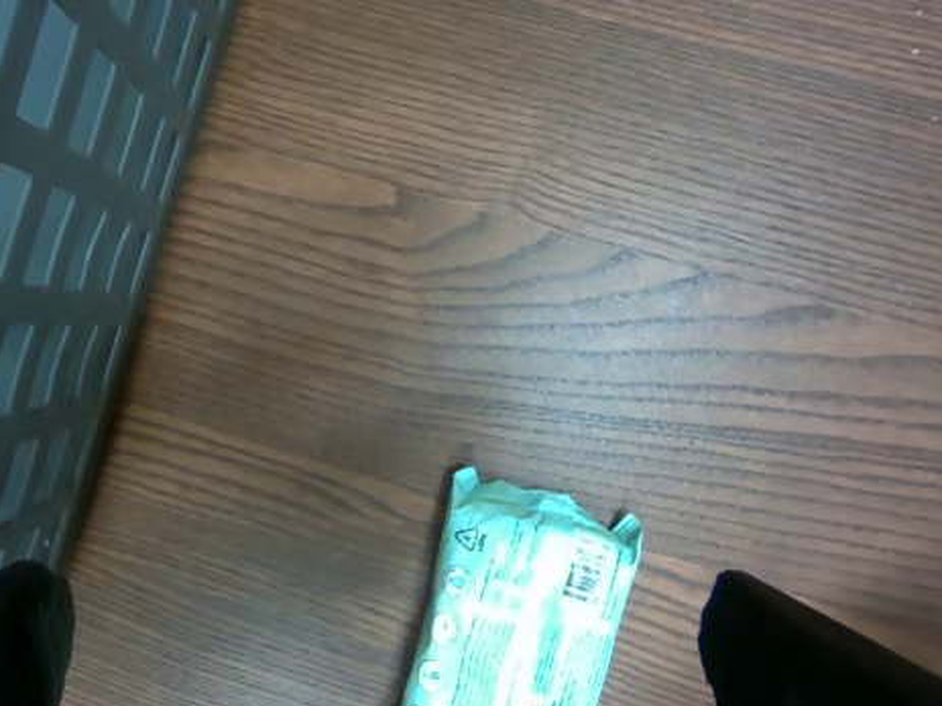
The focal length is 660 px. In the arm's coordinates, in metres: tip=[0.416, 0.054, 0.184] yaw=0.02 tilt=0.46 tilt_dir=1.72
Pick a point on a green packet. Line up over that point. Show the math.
Green packet: pixel (534, 566)
Going straight down, the gripper lands at: (402, 447)
Error right in the image ~ 0.052 m
Error up in the image ~ -0.044 m
Image right, in the arm's axes = (cos(yaw), sin(yaw)) = (cos(0.02), sin(0.02)) = (1.000, 0.020)
Image up, in the arm's axes = (-sin(yaw), cos(yaw)) = (-0.020, 1.000)
Move = error right * image right + error up * image up = 0.052 * (1.000, 0.020) + (-0.044) * (-0.020, 1.000) = (0.053, -0.043) m
Goal = tip + move = (0.416, 0.054) + (0.053, -0.043) = (0.469, 0.011) m
Distance to move = sqrt(0.053**2 + (-0.043)**2) = 0.068 m
Lined up before the move (within 0.02 m)? 0.068 >= 0.02, so no
